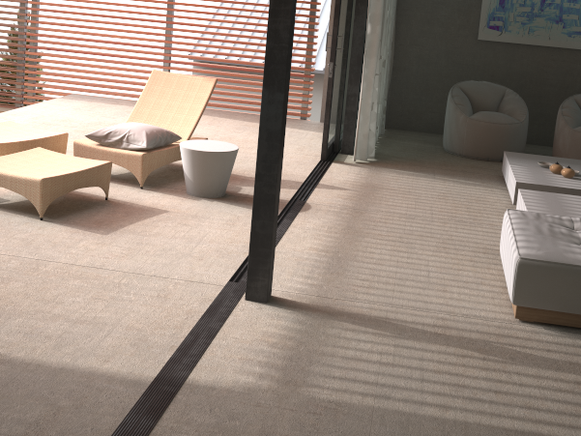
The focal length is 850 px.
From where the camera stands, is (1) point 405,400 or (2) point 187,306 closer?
(1) point 405,400

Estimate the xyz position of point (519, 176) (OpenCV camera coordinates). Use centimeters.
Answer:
(197, -36, 734)

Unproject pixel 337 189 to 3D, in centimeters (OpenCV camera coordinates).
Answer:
(41, -24, 737)

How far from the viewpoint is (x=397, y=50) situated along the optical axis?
10.5 m

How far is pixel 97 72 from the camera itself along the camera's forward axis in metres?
11.4

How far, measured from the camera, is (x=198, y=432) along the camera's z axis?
11.2ft

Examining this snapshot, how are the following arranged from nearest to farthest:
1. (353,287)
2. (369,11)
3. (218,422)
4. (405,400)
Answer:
(218,422), (405,400), (353,287), (369,11)

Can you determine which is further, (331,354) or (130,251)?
(130,251)

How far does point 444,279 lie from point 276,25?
1.98m

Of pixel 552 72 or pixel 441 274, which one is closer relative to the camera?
pixel 441 274

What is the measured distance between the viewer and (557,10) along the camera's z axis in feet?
32.9

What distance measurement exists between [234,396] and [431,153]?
614 cm

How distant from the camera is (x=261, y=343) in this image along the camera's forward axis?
423 cm

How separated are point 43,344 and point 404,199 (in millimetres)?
3865

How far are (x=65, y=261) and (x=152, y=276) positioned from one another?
56 centimetres

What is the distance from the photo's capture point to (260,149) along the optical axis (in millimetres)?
4522

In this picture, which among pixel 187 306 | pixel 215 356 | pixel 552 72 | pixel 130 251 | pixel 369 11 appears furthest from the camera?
pixel 552 72

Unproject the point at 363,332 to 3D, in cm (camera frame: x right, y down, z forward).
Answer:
(37, 57, 446)

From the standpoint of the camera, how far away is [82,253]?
5.31m

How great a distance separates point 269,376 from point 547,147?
7.45 meters

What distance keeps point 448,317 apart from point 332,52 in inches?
160

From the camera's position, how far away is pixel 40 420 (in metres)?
3.44

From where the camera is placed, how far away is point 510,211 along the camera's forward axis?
18.1 feet
